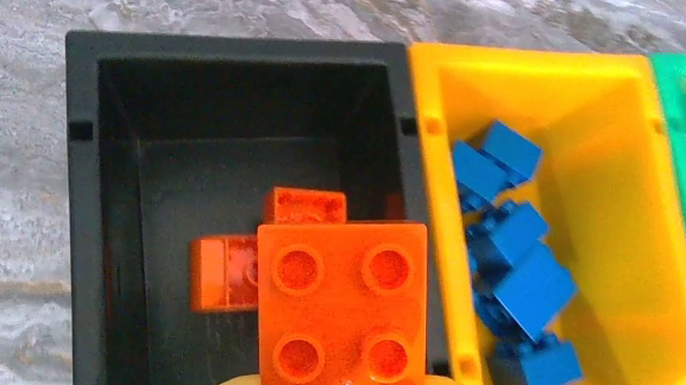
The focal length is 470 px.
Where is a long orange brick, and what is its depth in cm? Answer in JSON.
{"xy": [346, 336], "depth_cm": 8.4}
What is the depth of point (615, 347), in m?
0.23
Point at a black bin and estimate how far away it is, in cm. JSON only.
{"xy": [86, 243], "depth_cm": 14.1}
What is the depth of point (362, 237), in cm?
8.4
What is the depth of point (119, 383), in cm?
15.4
